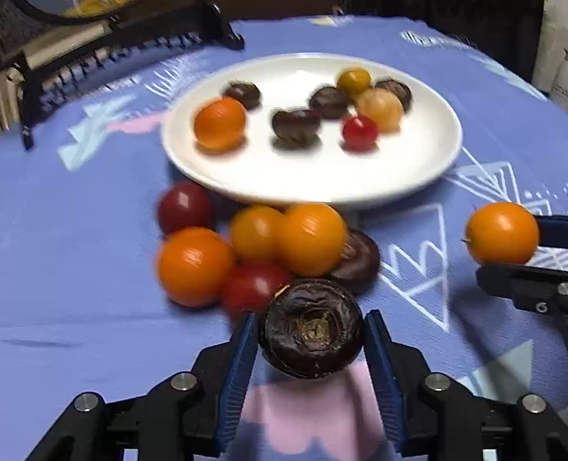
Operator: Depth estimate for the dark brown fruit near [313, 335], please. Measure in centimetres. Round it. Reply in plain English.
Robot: Roughly 12 centimeters from the viewpoint.
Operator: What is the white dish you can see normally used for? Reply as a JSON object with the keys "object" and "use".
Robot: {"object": "white dish", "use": "holding or serving food"}
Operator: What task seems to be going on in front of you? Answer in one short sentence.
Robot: Fruits, or fruit-like items, seem to be being moved between the table and a plate by grippers.
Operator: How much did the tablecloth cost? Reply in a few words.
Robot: Can't tell from the photo.
